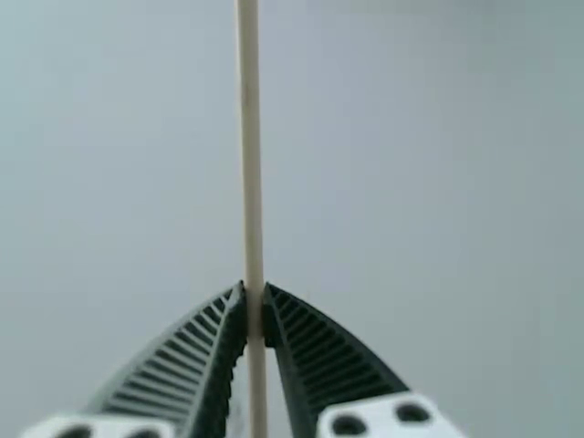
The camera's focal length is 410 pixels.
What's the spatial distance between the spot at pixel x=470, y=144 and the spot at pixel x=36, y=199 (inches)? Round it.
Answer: I get 19 in.
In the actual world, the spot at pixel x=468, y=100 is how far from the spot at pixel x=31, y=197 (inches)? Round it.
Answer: roughly 20 in
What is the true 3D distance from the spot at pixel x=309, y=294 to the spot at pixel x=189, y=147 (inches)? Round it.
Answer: I'd say 9 in.
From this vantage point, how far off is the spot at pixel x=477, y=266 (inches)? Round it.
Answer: About 19 in from the camera.
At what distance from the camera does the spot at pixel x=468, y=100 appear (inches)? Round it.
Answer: I'd say 19 in.
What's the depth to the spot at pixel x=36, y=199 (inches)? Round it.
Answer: That's 17 in.
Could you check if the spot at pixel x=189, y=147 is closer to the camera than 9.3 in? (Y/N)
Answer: N
